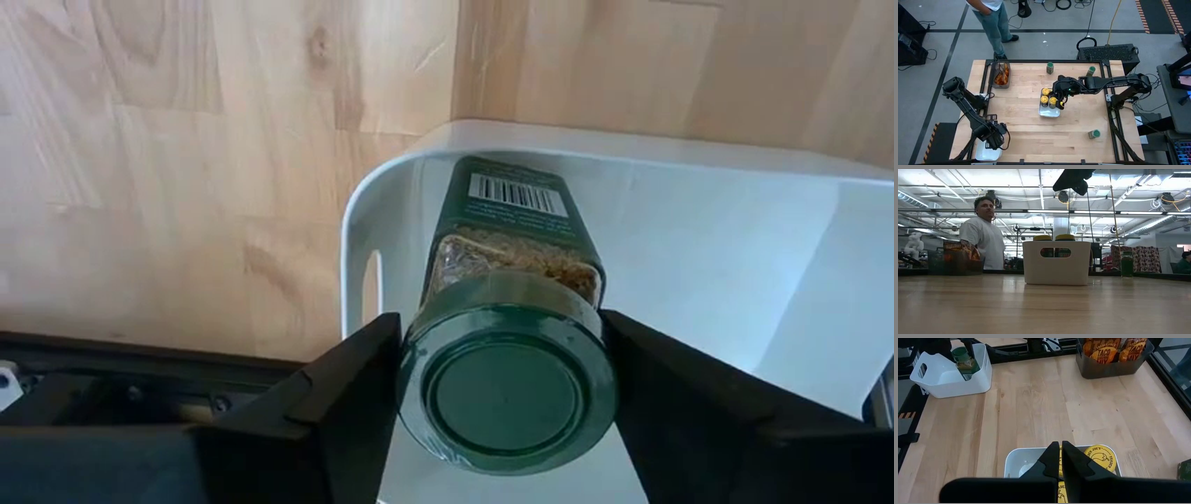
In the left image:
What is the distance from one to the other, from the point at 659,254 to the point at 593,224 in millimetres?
35

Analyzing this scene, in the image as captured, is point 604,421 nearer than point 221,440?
No

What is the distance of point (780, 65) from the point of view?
16.9cm

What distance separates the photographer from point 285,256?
21.8cm

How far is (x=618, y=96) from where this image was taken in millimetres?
177

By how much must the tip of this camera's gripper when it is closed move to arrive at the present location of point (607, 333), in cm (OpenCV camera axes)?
(2.2, -0.3, -1.6)

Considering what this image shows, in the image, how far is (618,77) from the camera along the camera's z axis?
0.17 meters

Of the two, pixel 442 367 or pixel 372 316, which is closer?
pixel 442 367

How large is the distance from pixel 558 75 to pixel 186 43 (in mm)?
146

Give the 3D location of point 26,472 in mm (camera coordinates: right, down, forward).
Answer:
(-33, 17, 35)

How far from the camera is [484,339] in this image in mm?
84

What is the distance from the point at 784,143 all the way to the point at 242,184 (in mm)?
230

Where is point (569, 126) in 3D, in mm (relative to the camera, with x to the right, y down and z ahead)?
(48, -53, 183)

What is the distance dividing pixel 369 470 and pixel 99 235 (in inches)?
8.37

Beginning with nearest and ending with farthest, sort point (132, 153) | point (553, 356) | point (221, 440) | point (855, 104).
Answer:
point (221, 440), point (553, 356), point (855, 104), point (132, 153)

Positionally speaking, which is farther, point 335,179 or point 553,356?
point 335,179

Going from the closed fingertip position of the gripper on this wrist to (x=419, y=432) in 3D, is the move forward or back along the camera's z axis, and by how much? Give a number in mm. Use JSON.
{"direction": "back", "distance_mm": 17}

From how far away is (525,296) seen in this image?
8.5cm

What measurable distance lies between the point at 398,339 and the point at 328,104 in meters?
0.12

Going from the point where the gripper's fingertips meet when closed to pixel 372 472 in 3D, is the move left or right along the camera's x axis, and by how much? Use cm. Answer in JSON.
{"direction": "left", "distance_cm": 2.5}

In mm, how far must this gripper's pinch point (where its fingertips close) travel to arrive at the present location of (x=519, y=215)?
32

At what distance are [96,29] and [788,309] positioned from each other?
12.49 inches

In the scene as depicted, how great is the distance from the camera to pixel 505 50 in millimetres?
172

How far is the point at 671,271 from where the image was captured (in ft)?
0.68

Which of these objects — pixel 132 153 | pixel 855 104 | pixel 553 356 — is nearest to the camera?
pixel 553 356

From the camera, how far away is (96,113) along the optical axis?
0.19m

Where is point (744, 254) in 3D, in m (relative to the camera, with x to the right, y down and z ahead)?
(0.132, -0.001, 0.202)
